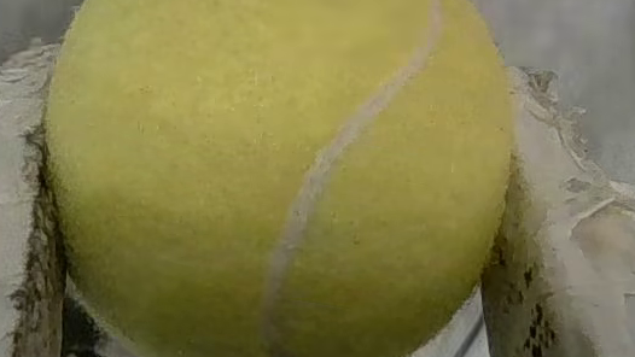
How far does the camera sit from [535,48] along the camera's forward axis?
62.1cm

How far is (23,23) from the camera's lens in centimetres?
55.5

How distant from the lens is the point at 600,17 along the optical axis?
62.4 cm

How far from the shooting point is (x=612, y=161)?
0.658 m

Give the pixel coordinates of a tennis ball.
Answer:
(277,144)
